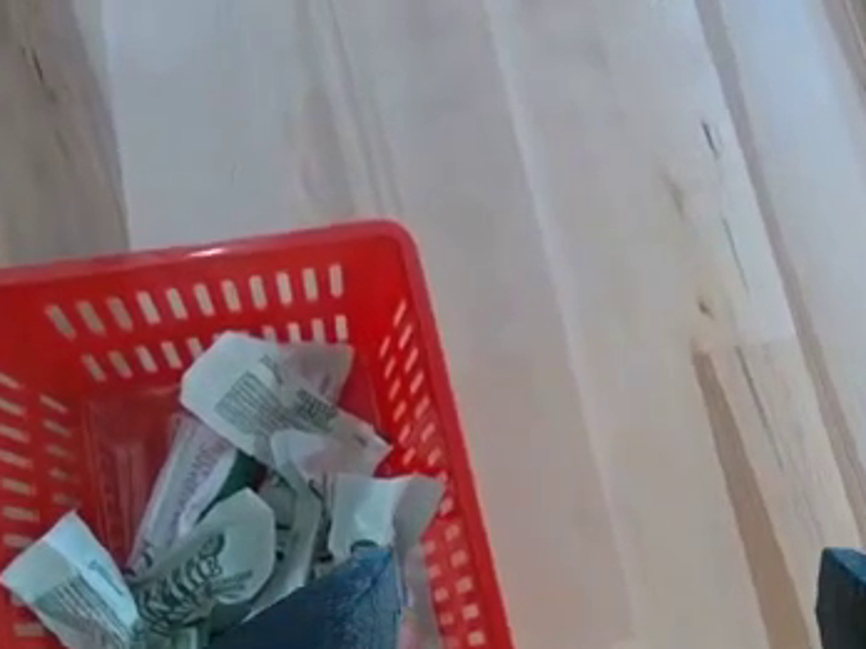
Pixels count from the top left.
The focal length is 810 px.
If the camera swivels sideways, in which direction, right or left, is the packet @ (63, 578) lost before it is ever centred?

right

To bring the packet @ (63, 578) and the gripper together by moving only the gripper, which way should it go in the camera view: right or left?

left

